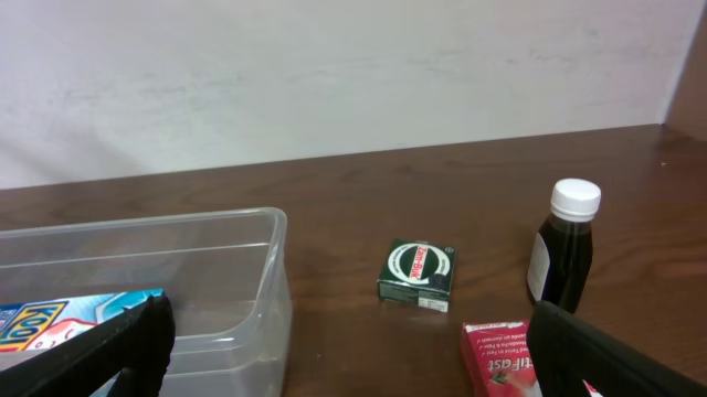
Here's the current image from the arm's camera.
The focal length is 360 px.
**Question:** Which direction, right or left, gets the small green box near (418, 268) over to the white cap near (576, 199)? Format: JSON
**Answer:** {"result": "right"}

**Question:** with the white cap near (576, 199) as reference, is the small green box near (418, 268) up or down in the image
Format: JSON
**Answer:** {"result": "down"}

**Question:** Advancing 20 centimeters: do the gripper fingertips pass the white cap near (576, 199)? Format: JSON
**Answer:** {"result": true}

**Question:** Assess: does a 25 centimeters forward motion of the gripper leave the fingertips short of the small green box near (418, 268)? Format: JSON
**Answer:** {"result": false}

